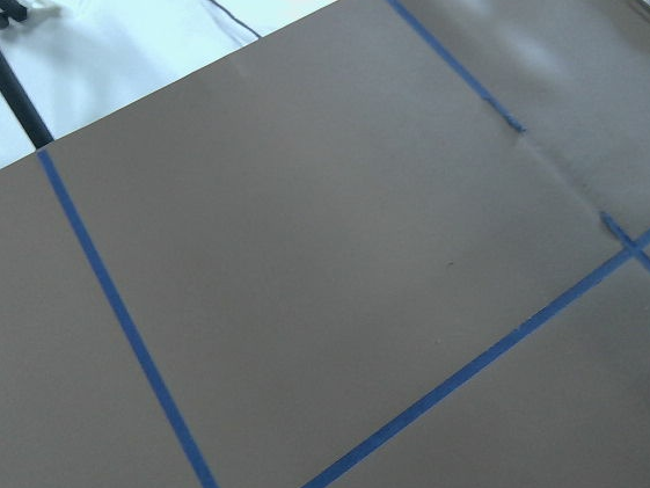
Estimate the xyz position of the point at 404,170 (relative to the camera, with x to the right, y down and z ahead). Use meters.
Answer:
(0.076, -0.069, 0.510)

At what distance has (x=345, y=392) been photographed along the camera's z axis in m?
0.427

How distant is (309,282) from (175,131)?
0.208 meters

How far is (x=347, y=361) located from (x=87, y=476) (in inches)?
8.37

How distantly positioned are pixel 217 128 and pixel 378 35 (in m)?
0.204

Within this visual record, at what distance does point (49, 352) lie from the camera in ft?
1.462

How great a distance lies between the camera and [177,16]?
84.6 cm

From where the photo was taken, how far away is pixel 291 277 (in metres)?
0.468

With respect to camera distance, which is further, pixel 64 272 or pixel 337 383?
pixel 64 272

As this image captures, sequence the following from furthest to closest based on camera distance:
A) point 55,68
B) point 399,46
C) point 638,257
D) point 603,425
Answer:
point 55,68
point 399,46
point 638,257
point 603,425

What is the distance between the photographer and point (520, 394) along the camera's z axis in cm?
42.4

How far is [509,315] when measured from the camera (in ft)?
1.477

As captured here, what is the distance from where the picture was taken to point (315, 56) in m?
0.568

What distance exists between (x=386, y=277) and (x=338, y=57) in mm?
251

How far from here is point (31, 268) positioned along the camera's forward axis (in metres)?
0.476

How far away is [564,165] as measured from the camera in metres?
0.509

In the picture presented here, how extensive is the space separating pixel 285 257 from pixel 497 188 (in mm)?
207

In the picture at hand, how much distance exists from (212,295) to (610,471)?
1.111 ft

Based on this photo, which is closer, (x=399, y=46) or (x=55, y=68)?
(x=399, y=46)

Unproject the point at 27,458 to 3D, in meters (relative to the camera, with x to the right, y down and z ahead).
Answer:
(-0.225, 0.162, 0.413)

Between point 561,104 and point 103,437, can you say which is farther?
point 561,104

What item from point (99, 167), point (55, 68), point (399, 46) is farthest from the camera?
point (55, 68)

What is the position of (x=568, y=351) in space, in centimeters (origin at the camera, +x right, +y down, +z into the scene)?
(19.8, 8.8, 43.7)
